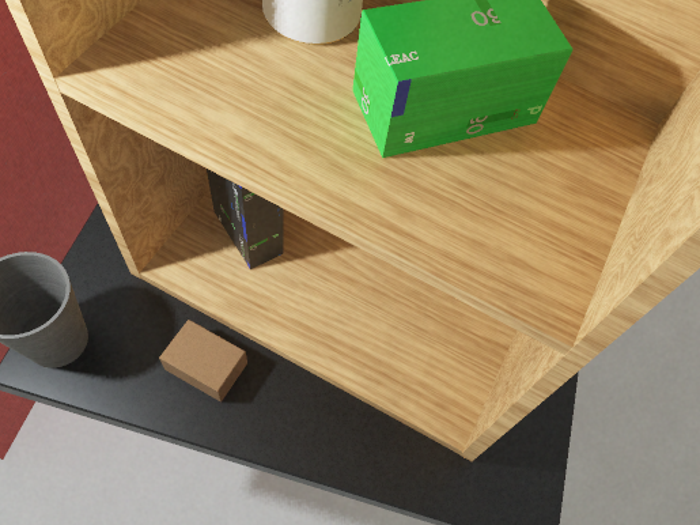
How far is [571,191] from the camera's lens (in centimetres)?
44.4

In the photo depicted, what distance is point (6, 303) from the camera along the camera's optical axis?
632 millimetres

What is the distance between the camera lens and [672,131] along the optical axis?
16.51 inches

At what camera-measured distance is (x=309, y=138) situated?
0.45 metres

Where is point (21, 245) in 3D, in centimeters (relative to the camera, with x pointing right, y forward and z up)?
(-51.9, 108.2, 2.8)

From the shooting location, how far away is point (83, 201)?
123.3cm

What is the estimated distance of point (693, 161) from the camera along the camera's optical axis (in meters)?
0.33

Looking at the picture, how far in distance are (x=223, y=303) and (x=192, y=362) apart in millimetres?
78

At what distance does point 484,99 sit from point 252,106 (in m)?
0.16

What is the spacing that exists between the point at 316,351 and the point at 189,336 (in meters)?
0.12

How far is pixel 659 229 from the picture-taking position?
0.33 metres

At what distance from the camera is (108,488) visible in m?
1.24

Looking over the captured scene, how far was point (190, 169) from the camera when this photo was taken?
0.70 metres

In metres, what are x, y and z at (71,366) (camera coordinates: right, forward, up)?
(-0.272, 0.671, -0.102)

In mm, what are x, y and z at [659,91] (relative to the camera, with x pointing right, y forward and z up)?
(223, 459, 123)
